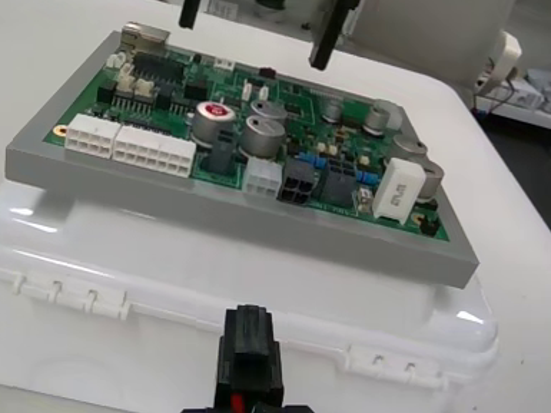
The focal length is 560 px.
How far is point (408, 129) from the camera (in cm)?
33.2
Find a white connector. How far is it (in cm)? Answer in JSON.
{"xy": [89, 135], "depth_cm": 22.2}
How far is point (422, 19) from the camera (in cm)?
184.3
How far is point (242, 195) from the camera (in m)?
0.226
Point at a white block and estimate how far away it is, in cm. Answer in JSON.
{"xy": [400, 190], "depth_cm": 23.0}
